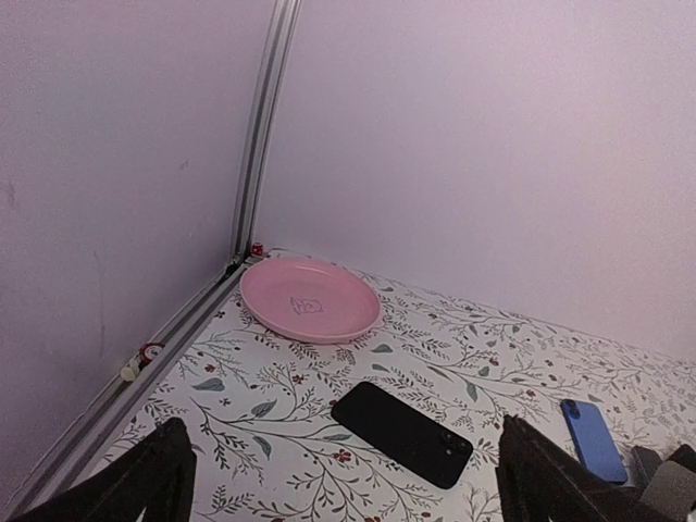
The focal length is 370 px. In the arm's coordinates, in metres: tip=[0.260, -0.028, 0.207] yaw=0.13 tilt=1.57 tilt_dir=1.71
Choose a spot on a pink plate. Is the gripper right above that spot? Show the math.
Pink plate: at (308, 299)
Spot straight below the gripper: below the image
Offset right in the image ≈ -0.006 m
Offset up in the image ≈ 0.392 m
Image right, in the arm's axes = (cos(yaw), sin(yaw)) = (cos(0.13), sin(0.13)) = (0.992, 0.130)
Image up, in the arm's axes = (-sin(yaw), cos(yaw)) = (-0.130, 0.992)
Move = offset right × image right + offset up × image up = -0.006 × (0.992, 0.130) + 0.392 × (-0.130, 0.992) = (-0.057, 0.388) m
New position = tip + move = (0.260, -0.028) + (-0.057, 0.388) = (0.203, 0.360) m
Distance to move = √((-0.057)² + 0.388²) = 0.392 m
Lined up (within 0.02 m)? 0.392 ≥ 0.02, so no
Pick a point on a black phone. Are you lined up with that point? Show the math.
Black phone: at (409, 437)
Spot straight below the gripper: below the image
Offset right in the image ≈ 0.116 m
Offset up in the image ≈ 0.167 m
Image right, in the arm's axes = (cos(yaw), sin(yaw)) = (cos(0.13), sin(0.13)) = (0.992, 0.130)
Image up, in the arm's axes = (-sin(yaw), cos(yaw)) = (-0.130, 0.992)
Move = offset right × image right + offset up × image up = 0.116 × (0.992, 0.130) + 0.167 × (-0.130, 0.992) = (0.093, 0.181) m
New position = tip + move = (0.260, -0.028) + (0.093, 0.181) = (0.353, 0.153) m
Distance to move = √(0.093² + 0.181²) = 0.203 m
Lined up (within 0.02 m)? 0.203 ≥ 0.02, so no
